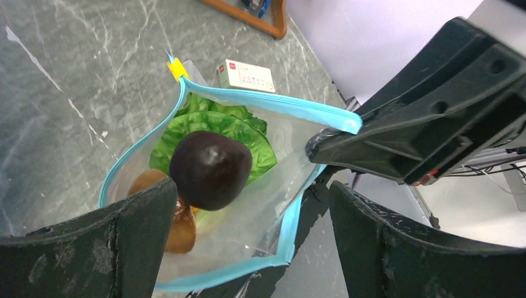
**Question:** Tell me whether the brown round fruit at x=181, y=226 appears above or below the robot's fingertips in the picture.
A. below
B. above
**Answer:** A.

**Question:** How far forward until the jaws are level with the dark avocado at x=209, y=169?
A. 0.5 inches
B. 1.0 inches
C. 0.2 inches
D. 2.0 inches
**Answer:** B.

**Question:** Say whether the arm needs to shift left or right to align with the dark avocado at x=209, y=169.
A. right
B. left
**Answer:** B.

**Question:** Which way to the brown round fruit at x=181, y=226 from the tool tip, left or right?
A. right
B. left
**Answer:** B.

